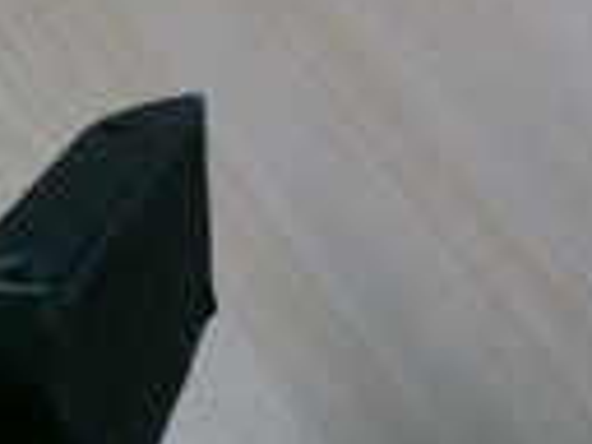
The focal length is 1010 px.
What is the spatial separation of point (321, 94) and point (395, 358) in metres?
0.051

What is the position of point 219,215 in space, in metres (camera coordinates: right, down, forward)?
(-0.012, -0.002, 0.170)

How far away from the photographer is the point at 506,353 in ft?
0.482

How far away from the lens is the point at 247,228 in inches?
6.60

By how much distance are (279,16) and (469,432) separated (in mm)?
87

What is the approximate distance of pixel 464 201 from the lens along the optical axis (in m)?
0.160

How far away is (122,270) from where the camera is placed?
0.261ft

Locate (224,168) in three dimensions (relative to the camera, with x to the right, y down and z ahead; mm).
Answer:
(-12, -9, 175)

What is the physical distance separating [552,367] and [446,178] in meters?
0.036

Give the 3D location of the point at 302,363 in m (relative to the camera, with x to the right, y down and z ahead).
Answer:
(0.002, 0.020, 0.154)

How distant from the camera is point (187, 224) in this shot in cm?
9.6

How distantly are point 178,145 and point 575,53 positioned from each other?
10.0cm

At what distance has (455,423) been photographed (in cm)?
14.4

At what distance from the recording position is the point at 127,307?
81 mm

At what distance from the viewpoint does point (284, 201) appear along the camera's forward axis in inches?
6.64

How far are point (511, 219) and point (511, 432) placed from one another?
0.033 meters

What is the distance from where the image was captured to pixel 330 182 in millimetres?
168

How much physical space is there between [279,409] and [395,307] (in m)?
0.022
